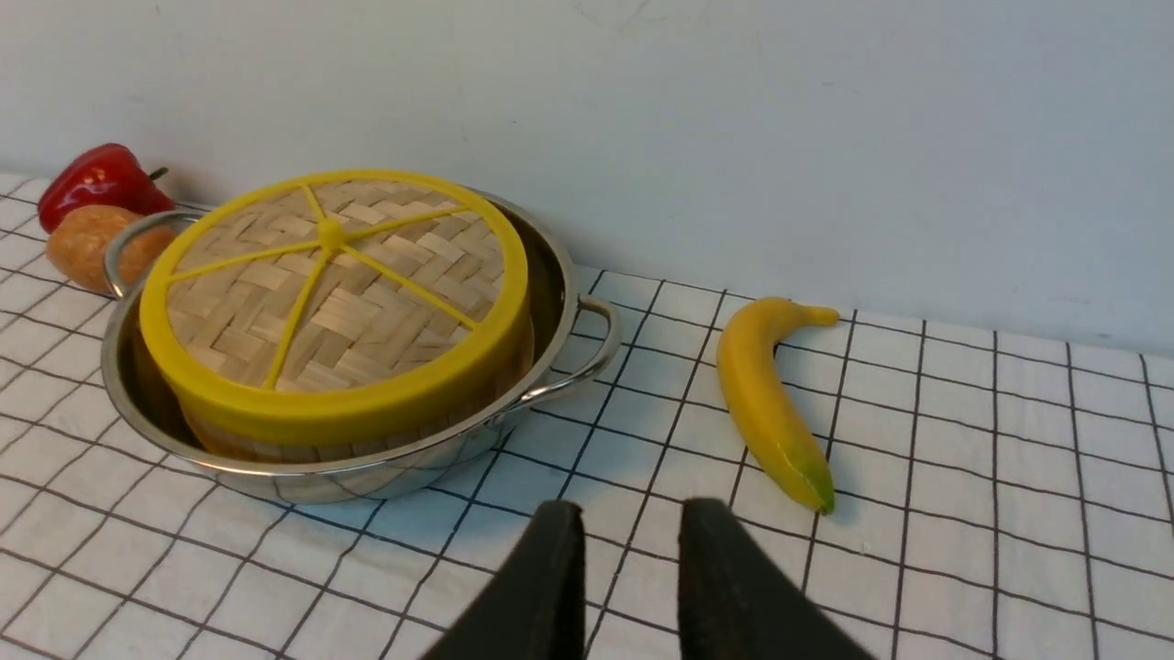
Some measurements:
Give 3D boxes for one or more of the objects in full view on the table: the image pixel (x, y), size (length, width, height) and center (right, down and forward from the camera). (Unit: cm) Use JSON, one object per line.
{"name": "metal bowl with handles", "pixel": [137, 389], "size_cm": [29.0, 19.2, 7.2], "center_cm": [-12.7, 3.1, 50.9]}
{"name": "yellow banana", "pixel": [769, 424], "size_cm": [16.6, 7.5, 3.3], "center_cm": [11.8, 3.9, 52.1]}

